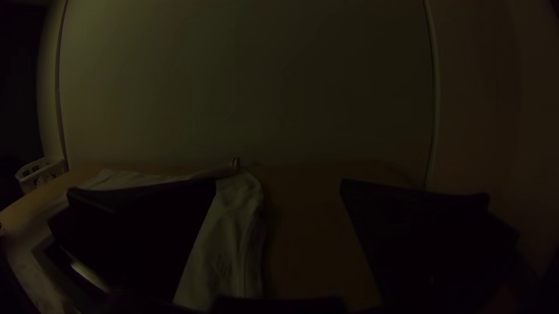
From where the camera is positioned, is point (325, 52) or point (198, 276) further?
point (325, 52)

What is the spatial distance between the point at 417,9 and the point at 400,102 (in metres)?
0.360

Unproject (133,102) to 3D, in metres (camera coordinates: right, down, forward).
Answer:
(-0.517, -0.110, 0.573)

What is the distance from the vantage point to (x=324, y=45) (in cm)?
52.3

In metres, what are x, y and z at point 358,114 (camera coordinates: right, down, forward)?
(0.239, -0.054, 0.565)

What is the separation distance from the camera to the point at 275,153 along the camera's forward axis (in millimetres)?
597

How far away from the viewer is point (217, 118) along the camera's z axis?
0.579 metres

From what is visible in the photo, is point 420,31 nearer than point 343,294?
No

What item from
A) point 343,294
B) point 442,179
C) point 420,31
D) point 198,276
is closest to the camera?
point 343,294

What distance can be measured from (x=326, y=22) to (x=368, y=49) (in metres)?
0.150

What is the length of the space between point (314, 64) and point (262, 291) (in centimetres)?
53.5

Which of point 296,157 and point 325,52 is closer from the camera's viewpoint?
point 325,52

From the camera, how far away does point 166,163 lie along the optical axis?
0.618 m

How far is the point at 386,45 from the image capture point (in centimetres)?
51.5

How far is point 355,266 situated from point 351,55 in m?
0.528

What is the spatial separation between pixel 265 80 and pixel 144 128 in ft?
1.509

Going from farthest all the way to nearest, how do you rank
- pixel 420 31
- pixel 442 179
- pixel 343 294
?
pixel 442 179, pixel 420 31, pixel 343 294

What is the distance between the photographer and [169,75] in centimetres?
55.2

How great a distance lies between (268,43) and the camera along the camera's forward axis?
52.7 centimetres

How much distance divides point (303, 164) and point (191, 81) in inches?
16.38

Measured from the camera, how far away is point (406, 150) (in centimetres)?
58.8

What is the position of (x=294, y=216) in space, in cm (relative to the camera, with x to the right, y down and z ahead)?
(2.8, 14.3, 32.2)

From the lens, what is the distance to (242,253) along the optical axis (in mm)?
231
